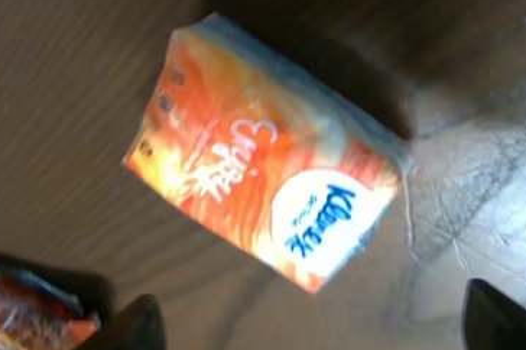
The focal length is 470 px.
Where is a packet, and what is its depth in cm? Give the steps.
Location: (257, 151)
Opposite edges: (158, 85), (374, 225)
Size in the image = sqrt((374 - 158)**2 + (225 - 85)**2) = 257 px
Physical size ~ 6.9 cm
Depth = focal length * physical size / size in the image = 470 * 6.9 / 257 = 12.6 cm
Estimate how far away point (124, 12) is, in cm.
15.6
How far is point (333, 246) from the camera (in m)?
0.129
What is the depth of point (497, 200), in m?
0.138
